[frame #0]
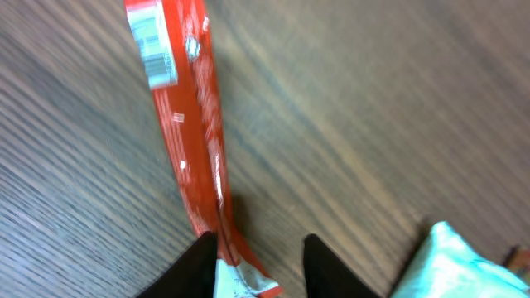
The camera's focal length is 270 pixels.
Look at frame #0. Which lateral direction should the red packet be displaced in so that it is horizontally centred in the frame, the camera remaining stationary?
Right
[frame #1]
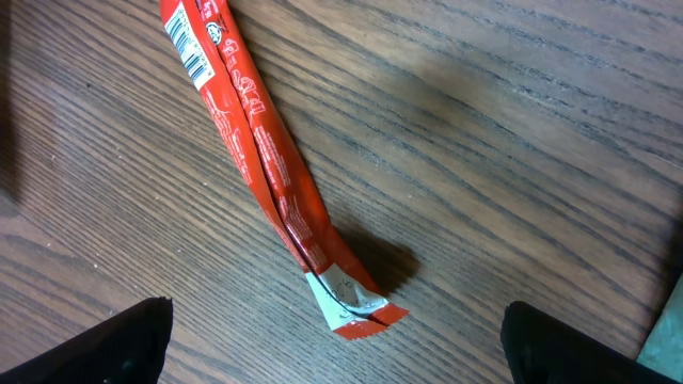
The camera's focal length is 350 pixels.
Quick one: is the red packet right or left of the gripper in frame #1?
Left
